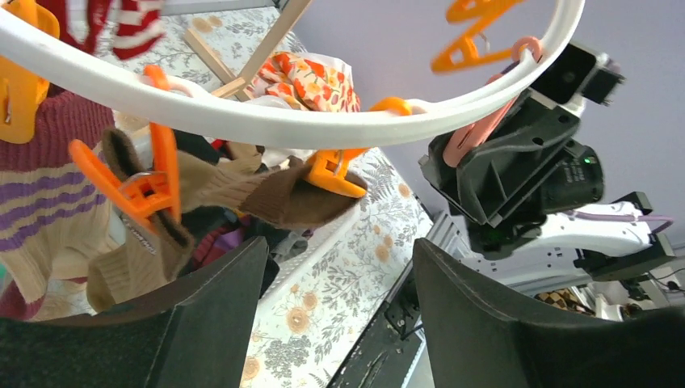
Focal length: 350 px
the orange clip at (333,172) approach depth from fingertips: 3 cm
